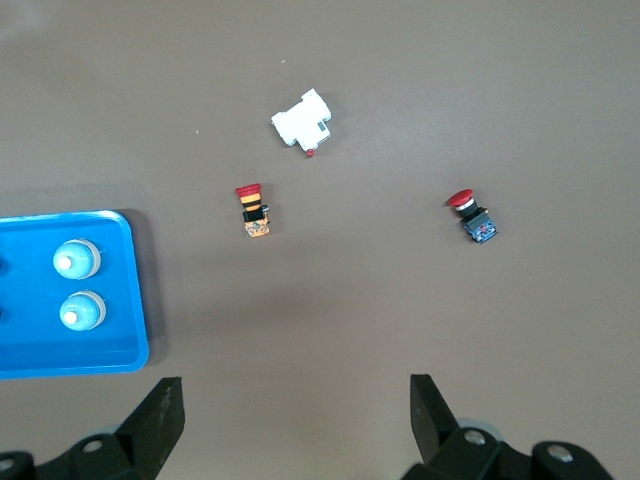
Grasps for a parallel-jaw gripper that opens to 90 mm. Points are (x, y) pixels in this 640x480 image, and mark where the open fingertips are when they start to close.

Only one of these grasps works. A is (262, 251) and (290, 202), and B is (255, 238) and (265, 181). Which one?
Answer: B

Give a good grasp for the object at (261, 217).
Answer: [[239, 213], [275, 205]]

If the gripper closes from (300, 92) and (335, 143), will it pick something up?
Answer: Yes

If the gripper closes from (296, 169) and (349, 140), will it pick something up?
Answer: No

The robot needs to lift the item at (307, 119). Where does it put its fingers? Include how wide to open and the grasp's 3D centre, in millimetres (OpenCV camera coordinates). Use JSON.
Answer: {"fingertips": [[281, 144], [333, 111]], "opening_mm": 90, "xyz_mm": [-21, -168, 572]}

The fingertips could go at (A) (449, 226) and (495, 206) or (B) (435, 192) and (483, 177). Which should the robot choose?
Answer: A

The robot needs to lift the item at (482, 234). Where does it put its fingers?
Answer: [[454, 225], [488, 205]]

